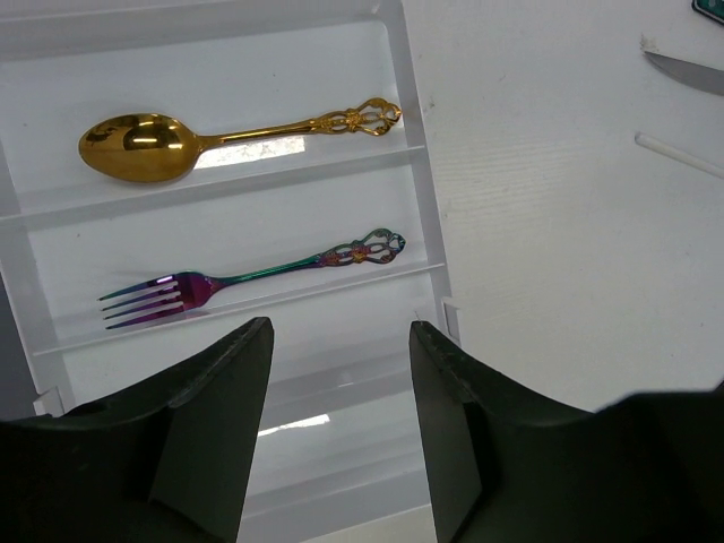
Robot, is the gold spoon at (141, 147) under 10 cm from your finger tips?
no
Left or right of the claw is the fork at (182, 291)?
left
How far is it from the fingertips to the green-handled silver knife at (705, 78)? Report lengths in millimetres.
~410 mm
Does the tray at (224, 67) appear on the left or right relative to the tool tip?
left
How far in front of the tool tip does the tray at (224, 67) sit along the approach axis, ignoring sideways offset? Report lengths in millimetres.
~211 mm
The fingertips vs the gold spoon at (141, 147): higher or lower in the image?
lower
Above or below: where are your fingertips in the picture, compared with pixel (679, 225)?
below
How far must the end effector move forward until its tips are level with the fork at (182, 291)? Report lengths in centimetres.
~9.7 cm
